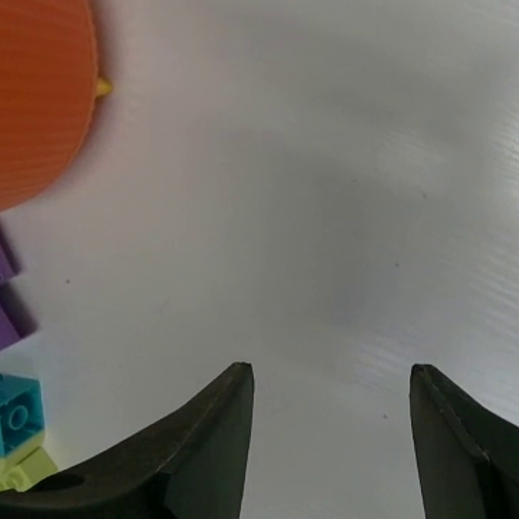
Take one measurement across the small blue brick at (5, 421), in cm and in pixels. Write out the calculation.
Physical size: about 4.0 cm
Endpoints: (1, 379), (8, 452)
Apparent size = sqrt((8 - 1)^2 + (452 - 379)^2) = 73 px
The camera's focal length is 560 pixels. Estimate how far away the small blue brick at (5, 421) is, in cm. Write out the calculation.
Depth = focal length * physical size / apparent size = 560 * 4.0 / 73 = 30.7 cm
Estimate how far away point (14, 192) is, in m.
0.229
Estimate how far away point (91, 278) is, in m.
0.286
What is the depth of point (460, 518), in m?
0.091
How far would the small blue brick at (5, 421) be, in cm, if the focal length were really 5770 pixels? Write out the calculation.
Depth = focal length * physical size / apparent size = 5770 * 4.0 / 73 = 316.2 cm
